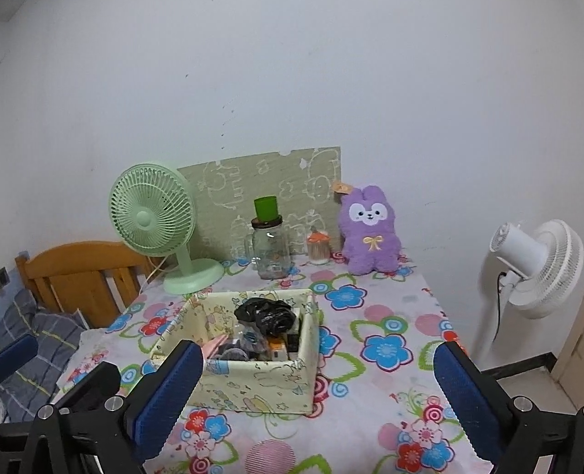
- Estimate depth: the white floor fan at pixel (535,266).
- around 52 centimeters
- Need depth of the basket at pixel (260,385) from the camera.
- around 28 centimeters
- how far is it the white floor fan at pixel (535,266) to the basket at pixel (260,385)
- around 71 centimeters
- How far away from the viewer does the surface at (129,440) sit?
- around 5 centimeters
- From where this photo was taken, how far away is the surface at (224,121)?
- around 69 centimeters
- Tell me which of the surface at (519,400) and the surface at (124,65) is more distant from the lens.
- the surface at (124,65)
